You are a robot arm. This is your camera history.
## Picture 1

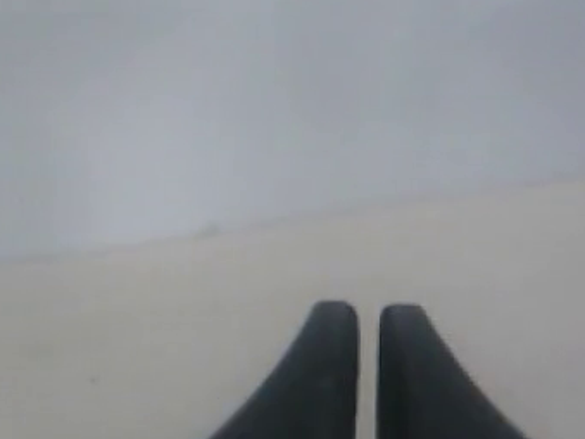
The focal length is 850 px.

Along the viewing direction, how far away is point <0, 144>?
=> approx. 0.568 m
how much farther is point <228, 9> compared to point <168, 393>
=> approx. 0.088 m
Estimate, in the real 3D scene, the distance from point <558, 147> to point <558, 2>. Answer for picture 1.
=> approx. 0.153 m
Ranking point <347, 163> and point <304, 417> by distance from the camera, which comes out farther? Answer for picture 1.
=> point <347, 163>
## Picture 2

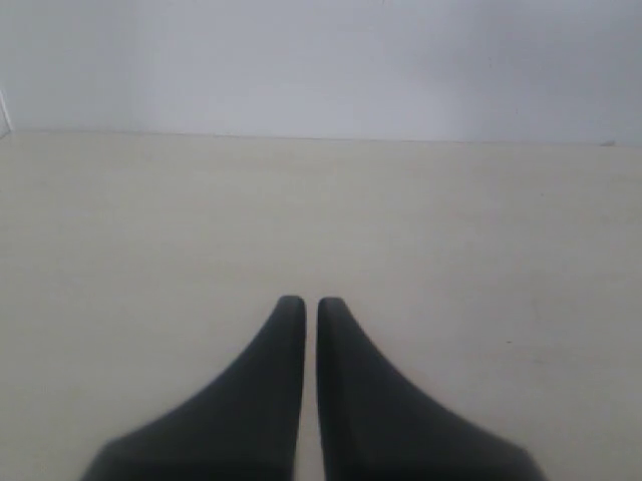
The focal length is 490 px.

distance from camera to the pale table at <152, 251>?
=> approx. 0.451 m
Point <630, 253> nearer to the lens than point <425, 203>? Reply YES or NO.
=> YES
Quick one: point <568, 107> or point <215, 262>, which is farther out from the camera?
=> point <568, 107>
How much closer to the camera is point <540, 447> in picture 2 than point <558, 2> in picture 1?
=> 0.427 m
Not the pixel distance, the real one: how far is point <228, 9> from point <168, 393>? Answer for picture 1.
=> approx. 0.261 m
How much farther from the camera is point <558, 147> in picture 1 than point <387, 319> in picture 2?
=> 0.430 m
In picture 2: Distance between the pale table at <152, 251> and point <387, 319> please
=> approx. 0.222 m
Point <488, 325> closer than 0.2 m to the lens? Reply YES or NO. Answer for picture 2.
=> NO
